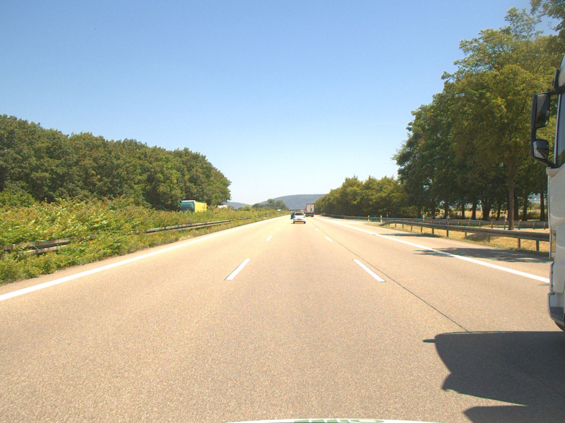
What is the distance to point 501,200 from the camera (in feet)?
250

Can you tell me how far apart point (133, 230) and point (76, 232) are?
17.1 feet

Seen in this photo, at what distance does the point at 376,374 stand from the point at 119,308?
5.17 meters

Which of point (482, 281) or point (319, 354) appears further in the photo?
point (482, 281)

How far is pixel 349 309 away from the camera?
9111 mm

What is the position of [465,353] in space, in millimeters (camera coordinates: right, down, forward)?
(2009, 1488, 6163)

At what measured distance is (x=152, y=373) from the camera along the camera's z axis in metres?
5.53

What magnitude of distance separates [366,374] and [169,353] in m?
2.19

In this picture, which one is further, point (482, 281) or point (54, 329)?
point (482, 281)

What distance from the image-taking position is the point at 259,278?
13.3 m

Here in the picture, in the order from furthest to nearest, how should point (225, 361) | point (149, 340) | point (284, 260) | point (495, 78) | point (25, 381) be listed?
point (495, 78) → point (284, 260) → point (149, 340) → point (225, 361) → point (25, 381)

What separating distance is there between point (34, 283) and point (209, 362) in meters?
7.92

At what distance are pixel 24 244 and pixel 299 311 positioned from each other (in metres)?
8.34

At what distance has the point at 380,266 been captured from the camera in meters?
16.2

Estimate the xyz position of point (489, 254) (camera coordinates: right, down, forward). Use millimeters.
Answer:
(7698, 1527, 20845)

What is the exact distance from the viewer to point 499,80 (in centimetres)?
3595

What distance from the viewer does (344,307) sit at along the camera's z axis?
30.1ft

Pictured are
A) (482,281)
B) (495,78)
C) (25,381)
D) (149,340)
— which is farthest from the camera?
(495,78)

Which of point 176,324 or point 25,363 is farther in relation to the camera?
point 176,324

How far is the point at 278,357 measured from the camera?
6.10 meters

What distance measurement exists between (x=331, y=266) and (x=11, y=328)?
984cm

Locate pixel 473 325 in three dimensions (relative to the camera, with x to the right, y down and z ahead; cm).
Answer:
(262, 149, 772)

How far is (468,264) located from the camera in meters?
16.8
